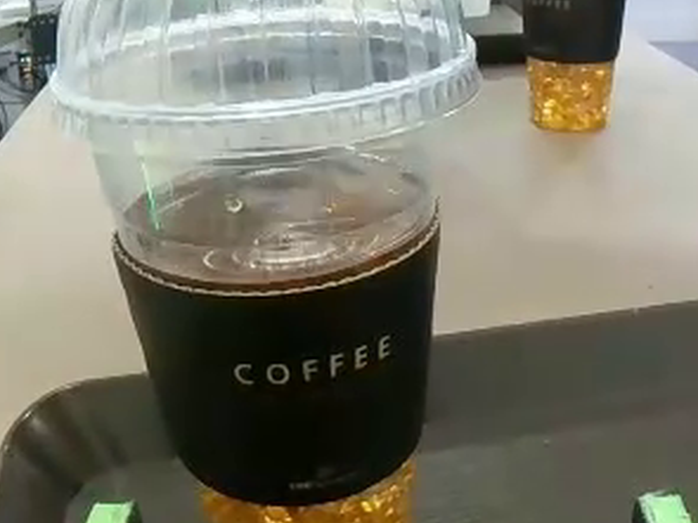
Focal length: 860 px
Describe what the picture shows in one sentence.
A clear plastic cup with a domed lid and a black sleeve reading "COFFEE" stands in front of the gripper by a dark tray, with a similar cup further back on a pale table.
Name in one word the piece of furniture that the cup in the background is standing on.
table
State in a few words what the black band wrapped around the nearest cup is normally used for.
insulating and gripping a cup
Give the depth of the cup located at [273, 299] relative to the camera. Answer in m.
0.17m
